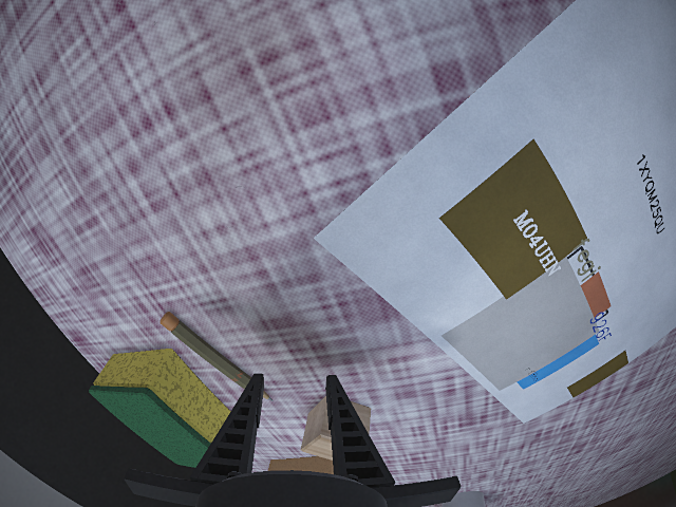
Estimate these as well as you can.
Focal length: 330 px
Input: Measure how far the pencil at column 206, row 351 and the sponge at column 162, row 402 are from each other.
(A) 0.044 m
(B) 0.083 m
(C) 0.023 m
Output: A
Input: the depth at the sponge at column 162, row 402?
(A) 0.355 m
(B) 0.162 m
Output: B
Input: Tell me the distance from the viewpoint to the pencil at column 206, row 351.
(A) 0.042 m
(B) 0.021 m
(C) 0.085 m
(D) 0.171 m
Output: D
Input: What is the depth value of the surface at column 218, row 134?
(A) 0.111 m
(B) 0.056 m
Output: A
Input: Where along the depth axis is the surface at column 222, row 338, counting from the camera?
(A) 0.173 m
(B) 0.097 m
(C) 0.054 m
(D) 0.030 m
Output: A
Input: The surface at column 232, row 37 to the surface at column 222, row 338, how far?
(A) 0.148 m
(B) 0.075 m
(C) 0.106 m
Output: A
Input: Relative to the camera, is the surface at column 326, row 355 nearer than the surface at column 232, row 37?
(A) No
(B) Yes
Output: A
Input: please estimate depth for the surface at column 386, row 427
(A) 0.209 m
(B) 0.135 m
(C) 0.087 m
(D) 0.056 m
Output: A
